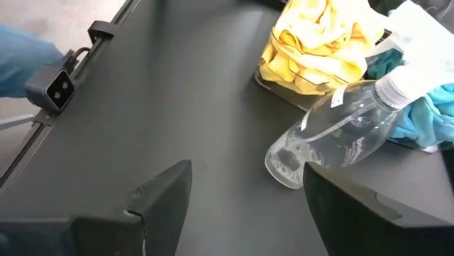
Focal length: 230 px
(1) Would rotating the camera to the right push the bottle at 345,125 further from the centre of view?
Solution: No
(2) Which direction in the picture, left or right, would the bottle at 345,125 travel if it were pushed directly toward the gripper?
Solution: Left
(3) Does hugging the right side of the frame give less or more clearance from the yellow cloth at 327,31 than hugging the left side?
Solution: Less
